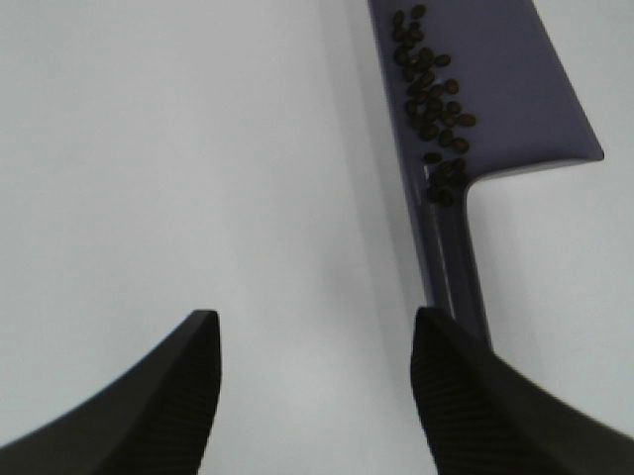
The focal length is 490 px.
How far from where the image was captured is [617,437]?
0.226ft

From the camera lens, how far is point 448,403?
0.318 feet

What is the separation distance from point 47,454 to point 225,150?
259 mm

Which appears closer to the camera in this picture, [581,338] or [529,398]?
[529,398]

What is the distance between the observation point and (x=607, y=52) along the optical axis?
295 mm

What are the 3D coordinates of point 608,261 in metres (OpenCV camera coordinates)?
(0.170, 0.027, 0.285)

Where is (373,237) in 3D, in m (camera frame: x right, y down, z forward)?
(0.036, 0.013, 0.298)

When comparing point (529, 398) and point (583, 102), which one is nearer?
point (529, 398)

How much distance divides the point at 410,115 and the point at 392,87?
21mm

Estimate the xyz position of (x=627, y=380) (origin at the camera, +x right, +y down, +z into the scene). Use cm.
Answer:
(17.7, 9.3, 28.0)

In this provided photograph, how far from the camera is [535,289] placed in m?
0.288

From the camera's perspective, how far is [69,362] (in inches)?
12.10

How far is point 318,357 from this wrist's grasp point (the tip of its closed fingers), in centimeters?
18.2

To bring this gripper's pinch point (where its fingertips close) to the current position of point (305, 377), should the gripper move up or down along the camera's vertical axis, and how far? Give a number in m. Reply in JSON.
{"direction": "down", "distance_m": 0.065}

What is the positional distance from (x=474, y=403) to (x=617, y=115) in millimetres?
272

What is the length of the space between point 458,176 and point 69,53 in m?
0.262

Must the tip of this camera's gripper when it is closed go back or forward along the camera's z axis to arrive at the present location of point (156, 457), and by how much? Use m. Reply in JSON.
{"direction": "back", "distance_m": 0.046}

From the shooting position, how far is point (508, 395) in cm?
8.1

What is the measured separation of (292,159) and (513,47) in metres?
0.151

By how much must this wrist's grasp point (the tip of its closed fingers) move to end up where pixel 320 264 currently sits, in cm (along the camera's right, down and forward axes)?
(0.3, -0.2, 17.9)

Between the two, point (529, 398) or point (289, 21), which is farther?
point (289, 21)

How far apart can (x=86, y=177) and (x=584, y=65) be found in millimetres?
316

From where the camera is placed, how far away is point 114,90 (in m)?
0.320

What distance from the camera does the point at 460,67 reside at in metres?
0.302

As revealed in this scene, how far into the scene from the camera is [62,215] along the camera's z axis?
31.5cm
